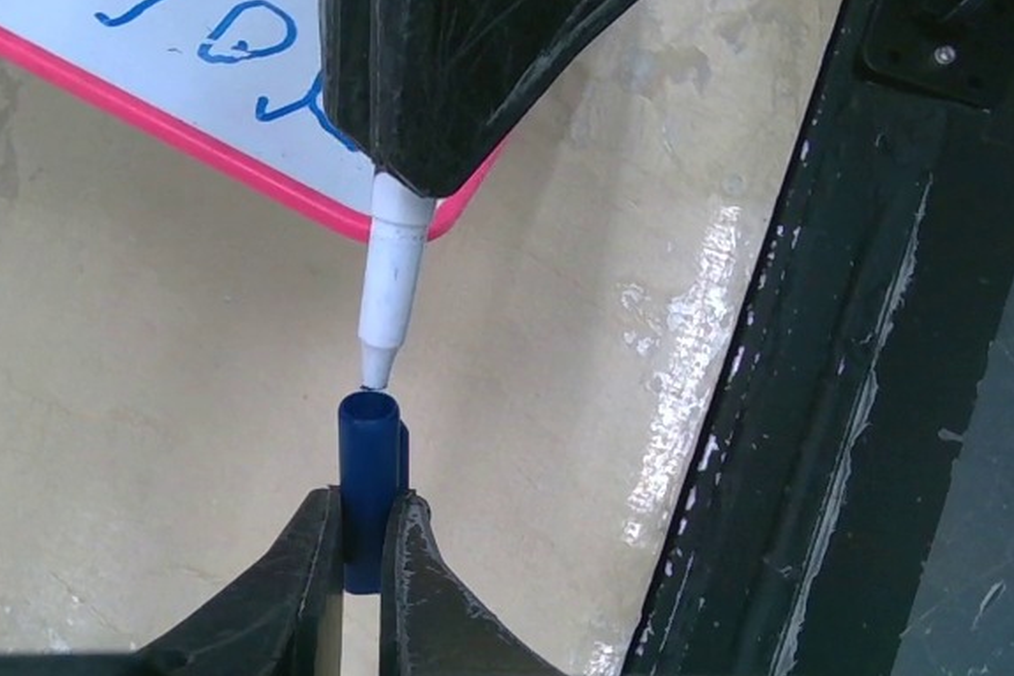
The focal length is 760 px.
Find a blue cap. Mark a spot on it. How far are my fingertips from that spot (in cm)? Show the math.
Where the fingertips would meet: pixel (367, 510), depth: about 14.8 cm
Blue cap: pixel (369, 442), depth: about 13.1 cm
Ahead = object depth - fingertip depth = 13.1 - 14.8 = -1.7 cm
Right of the fingertips: about 0.1 cm
Down from the fingertips: about -1.5 cm
Total distance = sqrt(ahead^2 + right^2 + down^2) = sqrt((-1.7)^2 + 0.1^2 + (-1.5)^2) = 2.3 cm
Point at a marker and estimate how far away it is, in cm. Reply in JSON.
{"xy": [390, 292], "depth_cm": 11.9}
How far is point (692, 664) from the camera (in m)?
0.35
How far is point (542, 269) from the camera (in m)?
0.37
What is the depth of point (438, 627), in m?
0.08
